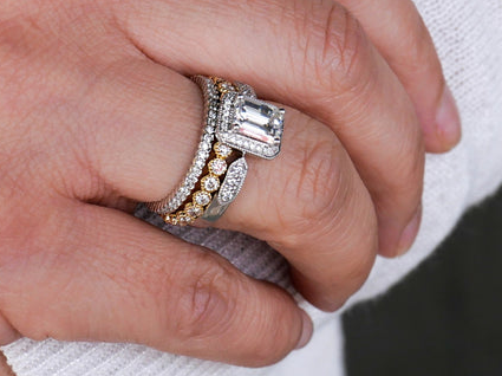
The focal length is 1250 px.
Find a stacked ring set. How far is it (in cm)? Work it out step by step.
Location: (222, 151)
Edge pixels: (182, 225), (254, 92)
Span in the image = √((254 - 182)² + (225 - 92)²) = 151 px
Real span ≈ 2.1 cm
Distance = focal length · real span / span in the image = 1250 · 2.1 / 151 = 17.4 cm
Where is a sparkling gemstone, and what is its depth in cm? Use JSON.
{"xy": [259, 121], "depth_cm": 17.1}
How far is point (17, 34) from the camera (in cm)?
17.2
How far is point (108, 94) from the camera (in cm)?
17.1
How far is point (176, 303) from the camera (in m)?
0.175
